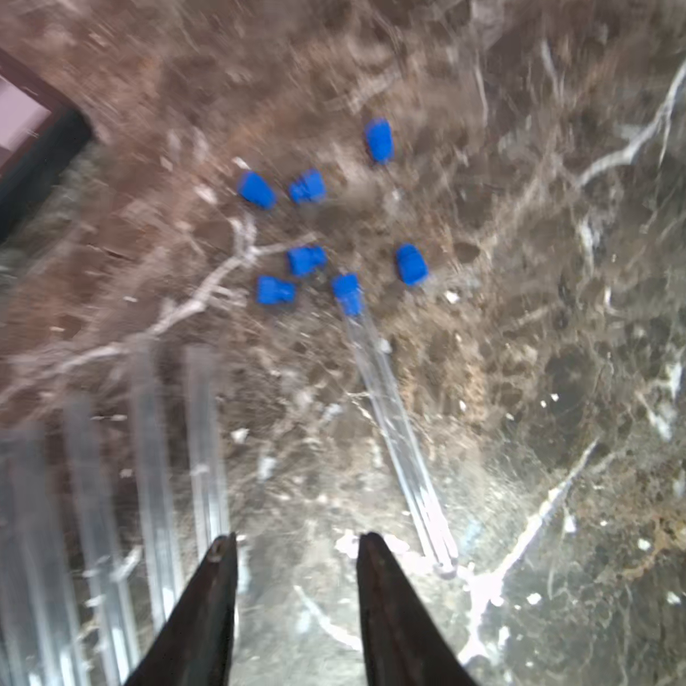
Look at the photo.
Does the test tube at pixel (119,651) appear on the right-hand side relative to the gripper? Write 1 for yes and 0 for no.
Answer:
0
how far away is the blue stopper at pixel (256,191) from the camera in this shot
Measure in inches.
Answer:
Looking through the camera, the blue stopper at pixel (256,191) is about 9.6 inches away.
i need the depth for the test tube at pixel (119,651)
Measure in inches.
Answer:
The range from the camera to the test tube at pixel (119,651) is 7.8 inches.
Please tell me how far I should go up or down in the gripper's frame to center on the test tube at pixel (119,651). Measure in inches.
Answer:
Measured in the wrist cam image, the test tube at pixel (119,651)'s vertical distance from the end effector's aim line is 5.4 inches down.
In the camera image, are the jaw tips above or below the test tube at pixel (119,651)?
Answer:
The jaw tips appear above the test tube at pixel (119,651) in the camera image.
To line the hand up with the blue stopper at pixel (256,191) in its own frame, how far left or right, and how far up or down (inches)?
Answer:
In the gripper's frame, pointing the fingers straight at the blue stopper at pixel (256,191) calls for a shift of 0.9 inches left and 2.1 inches up.
